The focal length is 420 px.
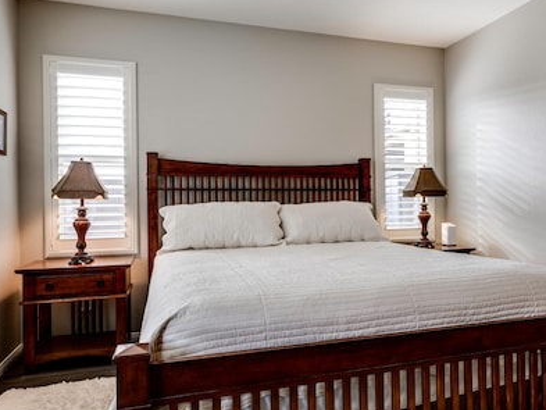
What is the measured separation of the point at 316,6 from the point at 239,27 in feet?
2.42

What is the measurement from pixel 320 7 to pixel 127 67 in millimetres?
1664

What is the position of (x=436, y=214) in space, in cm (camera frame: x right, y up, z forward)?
(173, -10, 435)

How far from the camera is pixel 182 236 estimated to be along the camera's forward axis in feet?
9.81

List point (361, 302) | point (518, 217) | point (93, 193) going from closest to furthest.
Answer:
point (361, 302) → point (93, 193) → point (518, 217)

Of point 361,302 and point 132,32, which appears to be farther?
point 132,32

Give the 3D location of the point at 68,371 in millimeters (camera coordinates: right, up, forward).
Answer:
(-1367, -1116, 2836)

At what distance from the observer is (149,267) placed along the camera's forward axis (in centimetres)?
346

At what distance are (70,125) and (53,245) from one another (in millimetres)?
952

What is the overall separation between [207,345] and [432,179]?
296 centimetres

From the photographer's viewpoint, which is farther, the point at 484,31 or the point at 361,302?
the point at 484,31

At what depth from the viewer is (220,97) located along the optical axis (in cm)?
368

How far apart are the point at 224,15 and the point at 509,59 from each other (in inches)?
97.5

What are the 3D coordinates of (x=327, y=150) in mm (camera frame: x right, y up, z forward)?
(522, 522, 3994)

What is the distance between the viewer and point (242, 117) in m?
3.74

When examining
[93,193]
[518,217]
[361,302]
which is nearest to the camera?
[361,302]

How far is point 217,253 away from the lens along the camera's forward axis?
2.71 m

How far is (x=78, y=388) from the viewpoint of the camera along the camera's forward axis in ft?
8.27

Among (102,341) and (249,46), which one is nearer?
(102,341)

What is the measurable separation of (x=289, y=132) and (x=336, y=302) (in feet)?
8.53

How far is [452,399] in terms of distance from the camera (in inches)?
59.0

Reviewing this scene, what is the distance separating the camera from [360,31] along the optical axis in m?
3.89

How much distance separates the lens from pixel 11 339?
3049mm
